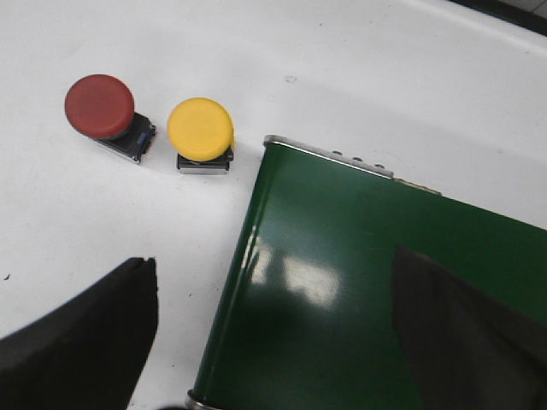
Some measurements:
Order the point at 422,260 and the red button at pixel 101,106 by distance to the camera: which is closest? Tell me briefly.
It looks like the point at 422,260 is nearer.
From the viewpoint of this shot, is the green belt at pixel 367,283 under 0.19 meters away? Return a boolean.
False
Which is farther out, the point at 61,278 or the yellow button at pixel 201,130? Tell me briefly.
It's the point at 61,278.
Depth comparison between the point at 356,28 and the point at 312,222: which is farther? Tell me briefly.
The farther one is the point at 356,28.
Tell me the distance between the yellow button at pixel 201,130 and the red button at pixel 101,106. Round it. Tell me briefly.
Best guess: 0.06 meters.
Is distance camera to the point at 108,189 smaller than 0.21 meters? Return a boolean.
False
i need the depth for the point at 52,145
Round it. Tell me briefly.
About 0.31 meters from the camera.
Estimate the camera's range to the point at 157,123. Round it. Tell me briefly.
About 0.32 meters from the camera.
